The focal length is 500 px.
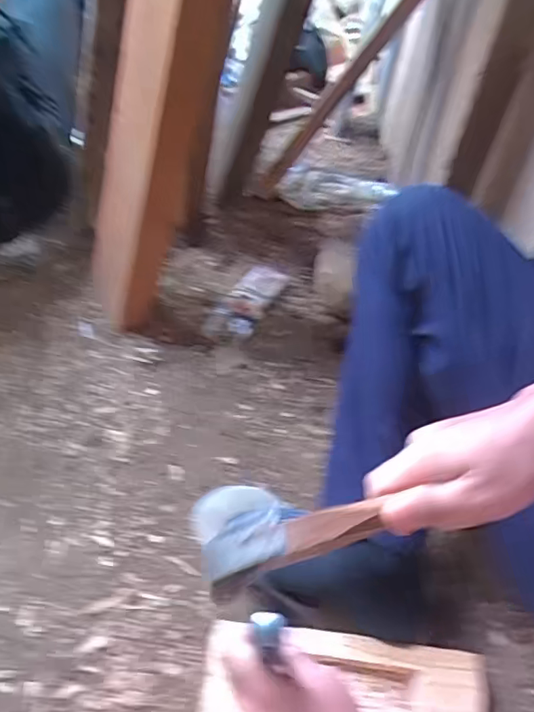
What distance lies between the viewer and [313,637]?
51.9cm

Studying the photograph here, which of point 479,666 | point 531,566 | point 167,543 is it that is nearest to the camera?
point 531,566

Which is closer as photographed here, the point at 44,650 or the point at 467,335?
the point at 467,335

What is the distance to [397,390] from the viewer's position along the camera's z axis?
18.78 inches

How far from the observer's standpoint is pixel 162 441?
738mm

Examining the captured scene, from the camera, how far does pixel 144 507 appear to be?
0.679 meters

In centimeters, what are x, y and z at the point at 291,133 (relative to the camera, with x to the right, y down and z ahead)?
(6.5, -58.3, 132.5)

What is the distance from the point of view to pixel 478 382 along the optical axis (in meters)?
0.432

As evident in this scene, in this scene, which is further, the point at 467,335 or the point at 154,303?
the point at 154,303

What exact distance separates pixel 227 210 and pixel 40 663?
0.877 meters

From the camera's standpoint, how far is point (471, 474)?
0.294 meters

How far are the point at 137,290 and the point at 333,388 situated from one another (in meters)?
0.405

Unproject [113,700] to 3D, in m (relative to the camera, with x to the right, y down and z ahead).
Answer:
(-0.162, 0.363, 0.532)

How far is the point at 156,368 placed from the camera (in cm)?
81.7

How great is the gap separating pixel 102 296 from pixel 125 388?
0.667 feet

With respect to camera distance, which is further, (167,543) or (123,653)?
(167,543)

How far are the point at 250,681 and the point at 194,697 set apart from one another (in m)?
0.242

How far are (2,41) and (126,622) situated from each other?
0.872 metres

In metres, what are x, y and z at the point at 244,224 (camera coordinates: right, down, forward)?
(-0.047, -0.279, 1.073)

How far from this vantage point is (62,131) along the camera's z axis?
0.922m

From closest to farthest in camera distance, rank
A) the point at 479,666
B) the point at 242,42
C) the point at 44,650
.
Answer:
the point at 479,666 < the point at 44,650 < the point at 242,42

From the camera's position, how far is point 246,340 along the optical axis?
853 mm

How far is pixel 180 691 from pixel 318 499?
268mm
